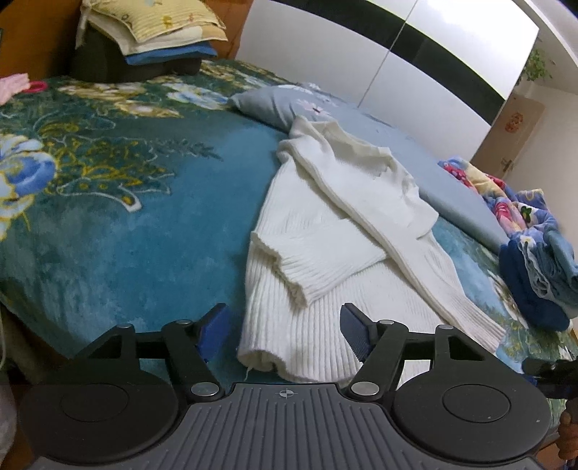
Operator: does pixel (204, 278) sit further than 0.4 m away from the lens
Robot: Nope.
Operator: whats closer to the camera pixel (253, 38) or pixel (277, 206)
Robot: Pixel (277, 206).
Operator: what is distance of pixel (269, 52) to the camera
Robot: 1.534 m.
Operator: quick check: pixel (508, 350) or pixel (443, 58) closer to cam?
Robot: Pixel (508, 350).
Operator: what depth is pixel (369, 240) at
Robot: 0.303 m.
